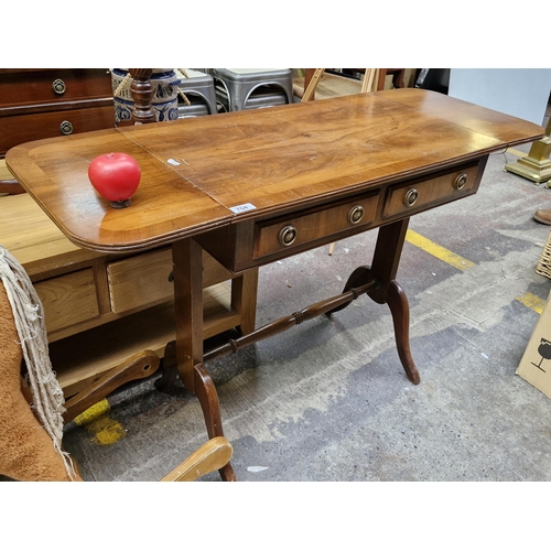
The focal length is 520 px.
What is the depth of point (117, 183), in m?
0.999
